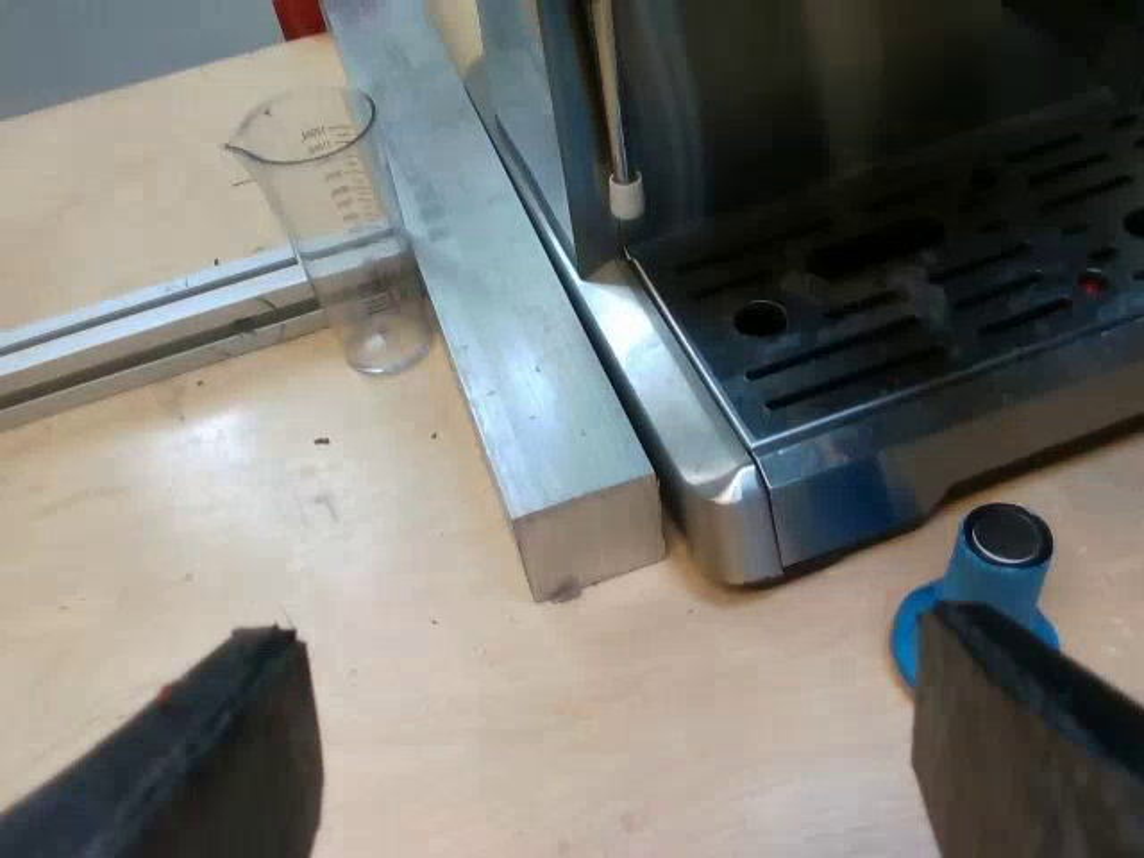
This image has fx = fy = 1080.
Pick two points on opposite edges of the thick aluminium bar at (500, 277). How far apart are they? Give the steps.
True span ≈ 5.0 cm
Edge pixels: (431, 303), (549, 260)
Span in pixels = √((549 - 431)² + (303 - 260)²) = 126 px
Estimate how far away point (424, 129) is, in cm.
50.3
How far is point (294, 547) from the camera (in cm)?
42.0
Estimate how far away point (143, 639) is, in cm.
40.1
